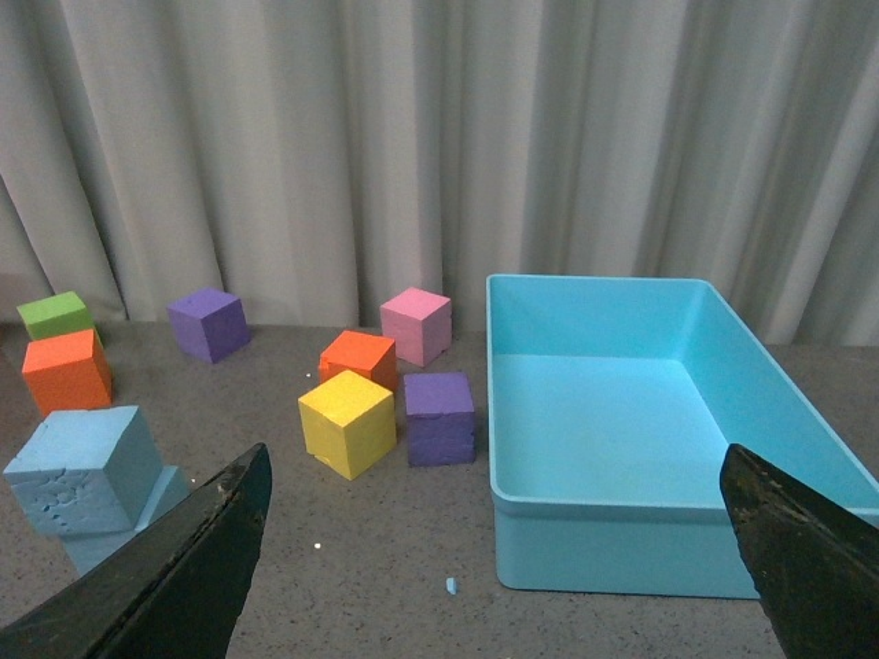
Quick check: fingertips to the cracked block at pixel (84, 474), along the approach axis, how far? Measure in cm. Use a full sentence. The approach depth from the fingertips to the cracked block at pixel (84, 474) is about 16.1 centimetres.
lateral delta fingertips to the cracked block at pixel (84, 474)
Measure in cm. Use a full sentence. The arm's lateral step to align the jaws with the cracked block at pixel (84, 474) is 22.0 centimetres left.
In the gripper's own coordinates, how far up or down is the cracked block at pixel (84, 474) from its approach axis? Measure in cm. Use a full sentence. According to the wrist camera, the cracked block at pixel (84, 474) sits relative to the claw's center line at 16.3 centimetres down.
